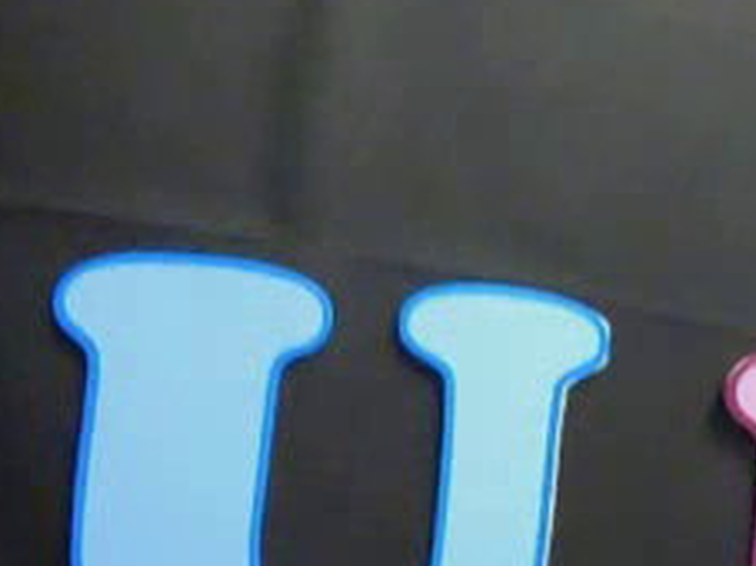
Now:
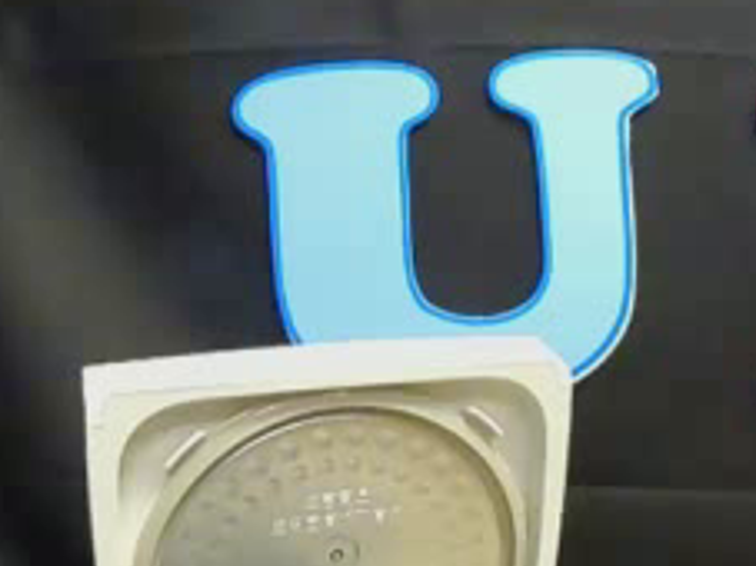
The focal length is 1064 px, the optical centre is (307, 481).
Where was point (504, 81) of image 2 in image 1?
[421, 317]
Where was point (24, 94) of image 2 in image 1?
out of view
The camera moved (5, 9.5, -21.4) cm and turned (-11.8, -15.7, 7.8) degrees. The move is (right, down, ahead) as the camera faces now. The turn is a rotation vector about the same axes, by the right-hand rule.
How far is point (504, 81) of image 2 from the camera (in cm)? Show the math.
Match in image 1: (421, 317)
Lens distortion: too large to triangulate
Estimated depth ≈ 76.2 cm
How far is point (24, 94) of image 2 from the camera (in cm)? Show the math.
Match in image 1: out of view, so can't triangulate
Estimated depth ≈ 82.4 cm
